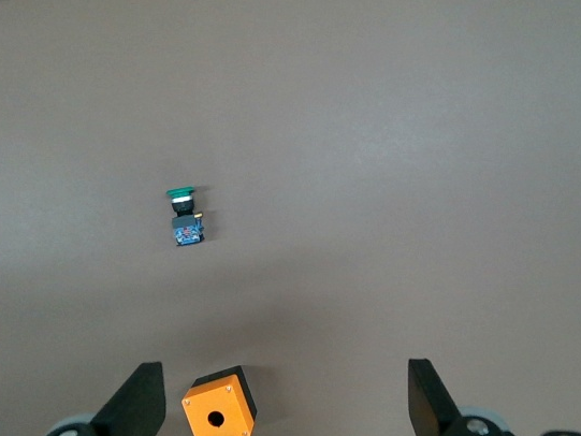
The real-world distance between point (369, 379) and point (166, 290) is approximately 32.1 centimetres.
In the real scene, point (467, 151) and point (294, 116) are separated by 24.6 centimetres, point to point.
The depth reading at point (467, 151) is 56.5 centimetres.
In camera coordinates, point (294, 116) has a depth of 58.1 centimetres.
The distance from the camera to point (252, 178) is 59.1 centimetres.
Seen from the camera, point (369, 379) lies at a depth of 59.6 centimetres.
